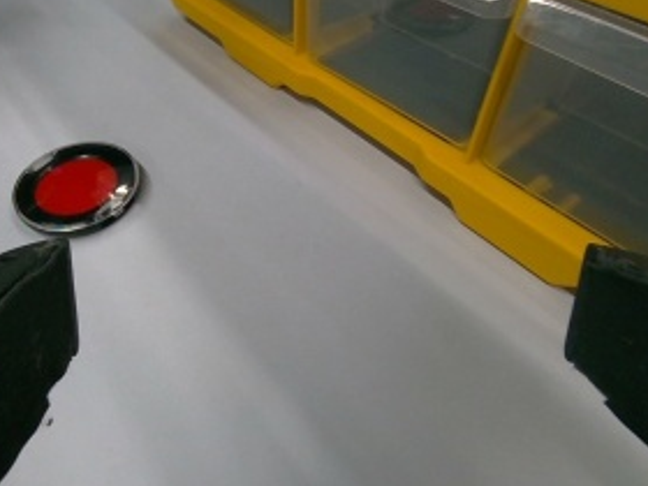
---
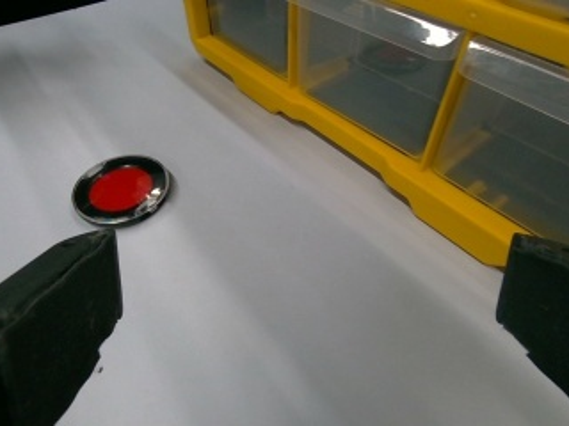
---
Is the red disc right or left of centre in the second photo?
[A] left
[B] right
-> [A] left
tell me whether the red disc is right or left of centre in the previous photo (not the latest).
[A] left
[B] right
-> [A] left
